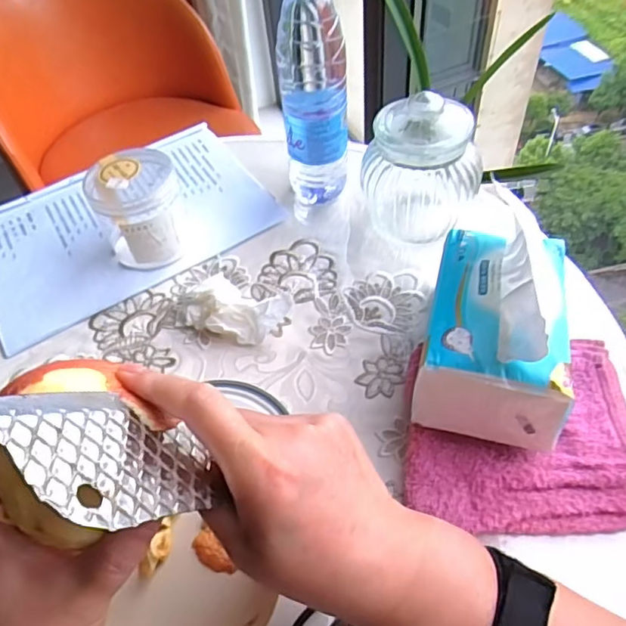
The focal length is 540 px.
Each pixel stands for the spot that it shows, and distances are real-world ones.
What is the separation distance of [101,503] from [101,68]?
1.110 meters

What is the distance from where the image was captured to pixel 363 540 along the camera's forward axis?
0.232 meters

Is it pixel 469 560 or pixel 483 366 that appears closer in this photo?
pixel 469 560

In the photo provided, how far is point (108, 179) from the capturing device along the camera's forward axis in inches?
18.93

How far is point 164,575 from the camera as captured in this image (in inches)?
13.42

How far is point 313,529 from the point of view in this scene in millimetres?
223

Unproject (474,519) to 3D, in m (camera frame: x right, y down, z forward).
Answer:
(0.104, 0.133, 0.346)

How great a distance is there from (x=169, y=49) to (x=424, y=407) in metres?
1.016

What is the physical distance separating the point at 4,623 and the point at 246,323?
10.64 inches

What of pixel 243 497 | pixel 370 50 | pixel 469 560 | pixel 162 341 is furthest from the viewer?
pixel 370 50

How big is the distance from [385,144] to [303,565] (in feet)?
1.145

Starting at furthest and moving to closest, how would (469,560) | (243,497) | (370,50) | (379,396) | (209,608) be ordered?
(370,50) → (379,396) → (209,608) → (469,560) → (243,497)

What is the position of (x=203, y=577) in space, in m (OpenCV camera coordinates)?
(-0.069, 0.167, 0.338)

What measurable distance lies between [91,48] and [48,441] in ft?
3.554

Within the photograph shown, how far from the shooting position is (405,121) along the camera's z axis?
45.0 cm

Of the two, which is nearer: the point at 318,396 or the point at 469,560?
the point at 469,560

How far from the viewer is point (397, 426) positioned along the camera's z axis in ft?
1.326

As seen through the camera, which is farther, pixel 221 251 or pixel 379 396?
pixel 221 251

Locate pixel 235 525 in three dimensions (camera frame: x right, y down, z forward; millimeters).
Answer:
(-33, 92, 232)

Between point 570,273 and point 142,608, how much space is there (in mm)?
409

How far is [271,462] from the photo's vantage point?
22.3cm

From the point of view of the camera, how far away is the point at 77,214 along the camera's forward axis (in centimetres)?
58.5

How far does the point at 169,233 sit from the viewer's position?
50.1 cm
